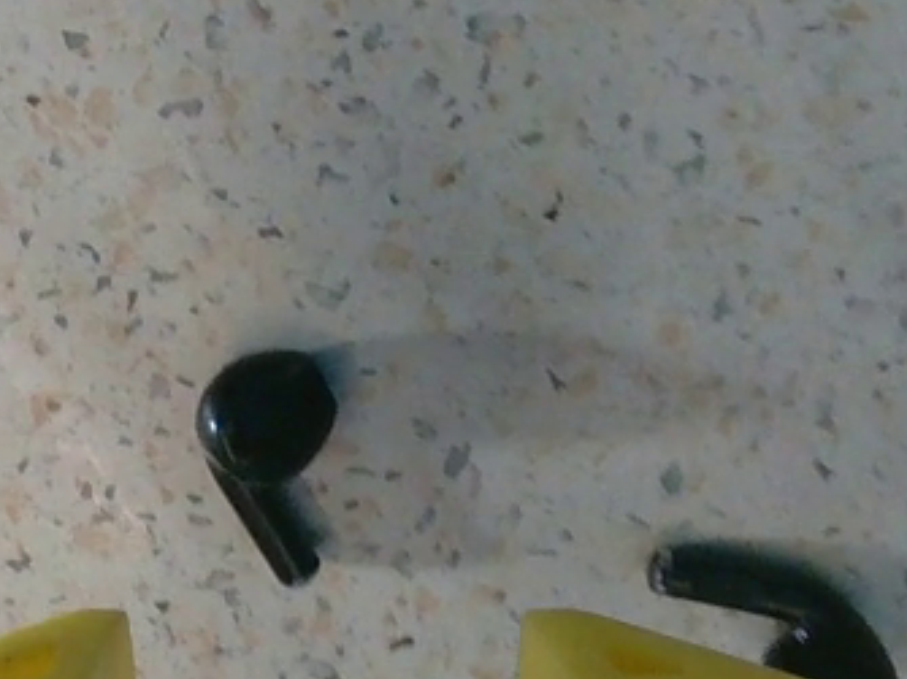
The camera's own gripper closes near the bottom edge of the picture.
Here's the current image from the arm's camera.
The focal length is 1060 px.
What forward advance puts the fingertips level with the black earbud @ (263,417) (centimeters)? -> 3.6 cm.
